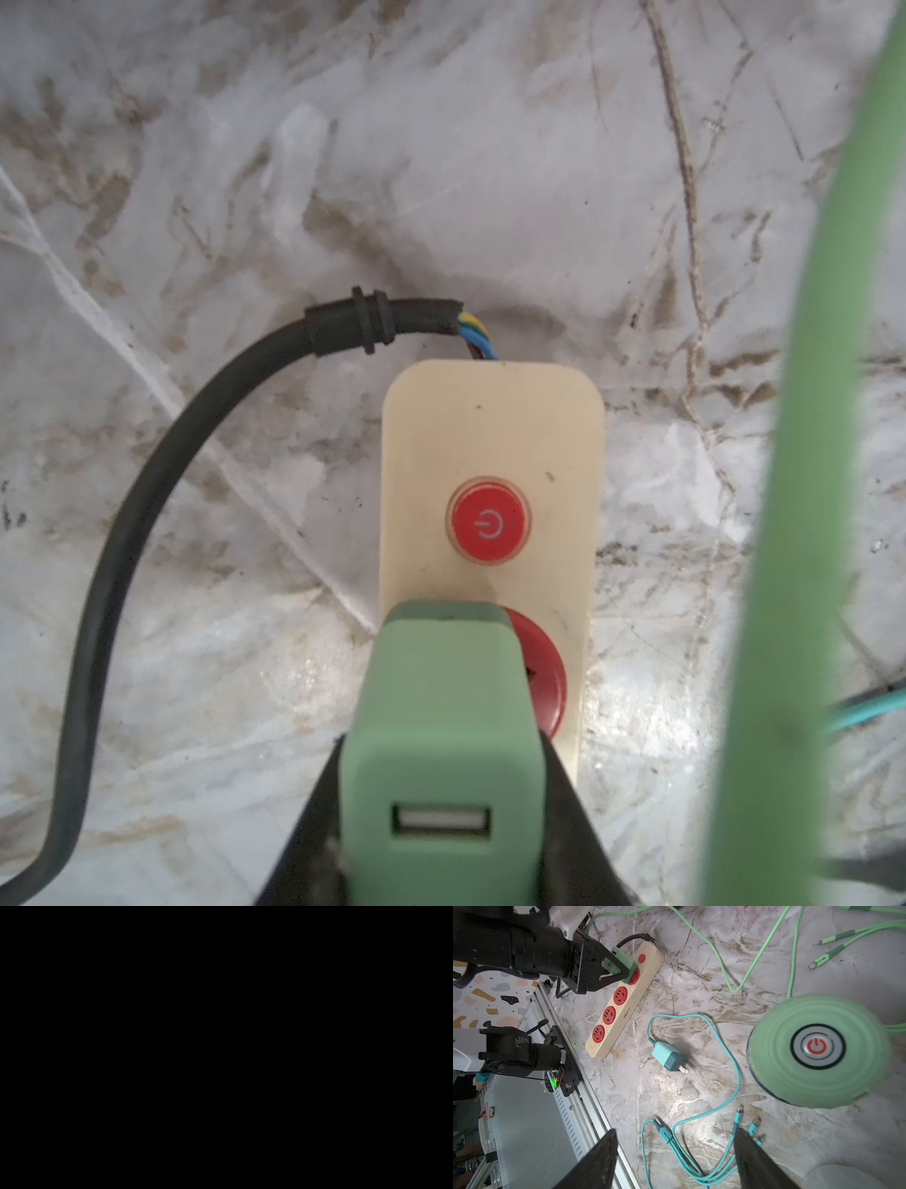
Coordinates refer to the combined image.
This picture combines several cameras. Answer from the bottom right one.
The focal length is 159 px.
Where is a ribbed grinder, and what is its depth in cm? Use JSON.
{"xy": [777, 1062], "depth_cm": 11.5}
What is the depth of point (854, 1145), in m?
0.17
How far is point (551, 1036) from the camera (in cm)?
45.0
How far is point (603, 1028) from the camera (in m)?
0.33
